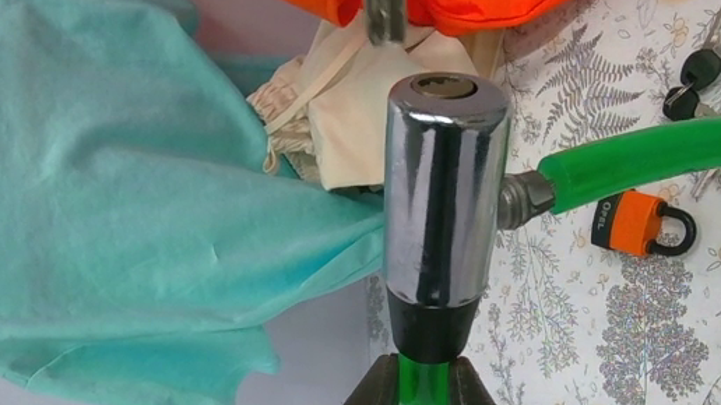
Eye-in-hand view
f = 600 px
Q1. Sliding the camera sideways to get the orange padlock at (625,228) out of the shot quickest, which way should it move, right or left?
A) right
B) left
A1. B

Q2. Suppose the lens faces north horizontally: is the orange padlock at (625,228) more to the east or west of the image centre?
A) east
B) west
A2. A

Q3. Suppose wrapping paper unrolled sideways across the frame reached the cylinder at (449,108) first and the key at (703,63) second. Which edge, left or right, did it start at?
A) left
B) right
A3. A

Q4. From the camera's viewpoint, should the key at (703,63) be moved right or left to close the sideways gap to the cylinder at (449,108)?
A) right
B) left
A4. B

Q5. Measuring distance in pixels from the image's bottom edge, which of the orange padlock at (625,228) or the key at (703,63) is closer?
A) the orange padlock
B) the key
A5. A

